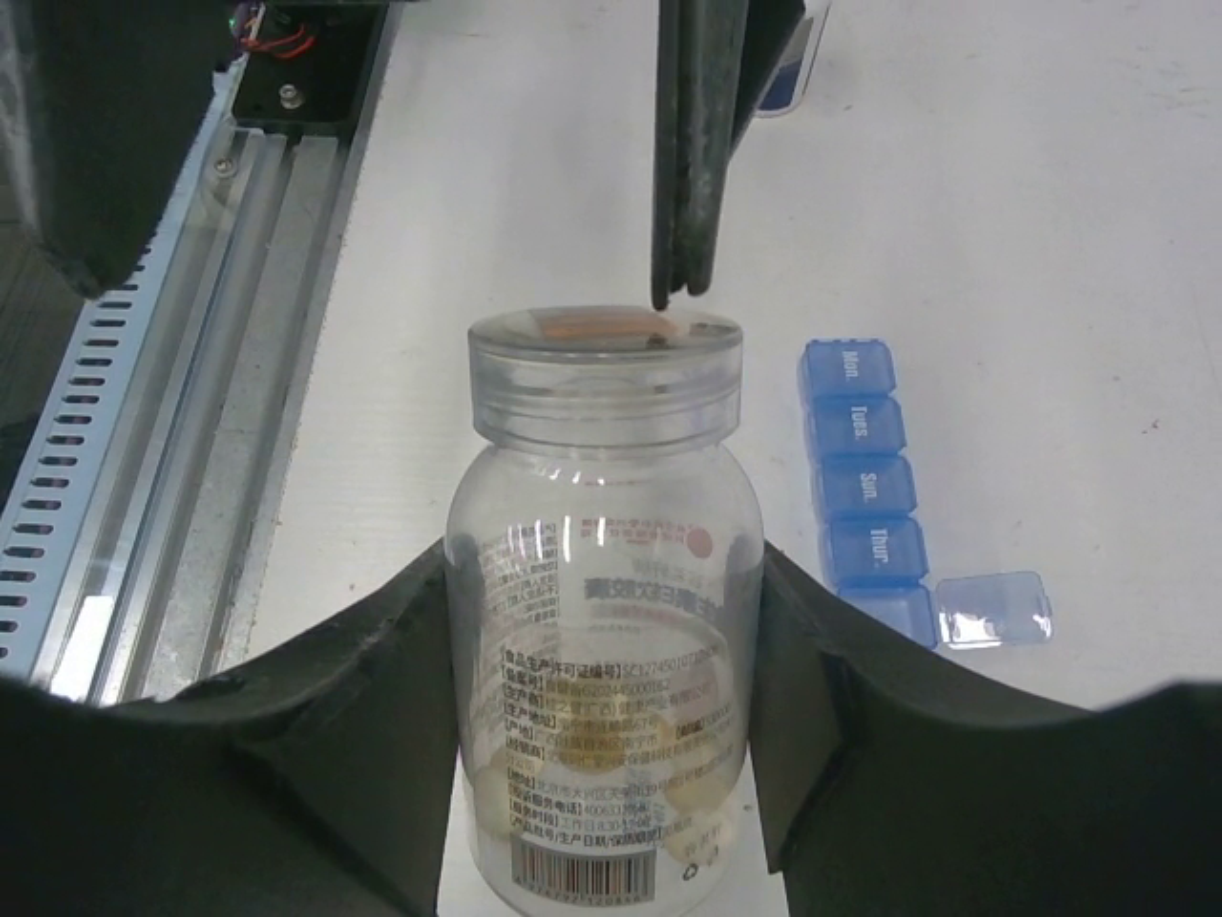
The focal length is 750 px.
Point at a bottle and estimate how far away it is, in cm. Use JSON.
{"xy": [608, 631], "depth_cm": 9.9}
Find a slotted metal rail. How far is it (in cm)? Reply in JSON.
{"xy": [153, 478], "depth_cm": 34.4}
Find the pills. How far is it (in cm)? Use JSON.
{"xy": [608, 736], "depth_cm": 10.3}
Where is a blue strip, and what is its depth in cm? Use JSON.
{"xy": [869, 478], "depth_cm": 31.8}
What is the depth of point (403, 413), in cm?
35.4
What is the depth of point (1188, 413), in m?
0.356
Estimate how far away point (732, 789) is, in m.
0.119
